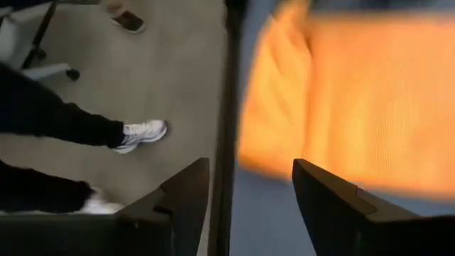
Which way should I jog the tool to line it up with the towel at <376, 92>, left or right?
right
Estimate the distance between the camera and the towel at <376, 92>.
around 18.6 centimeters
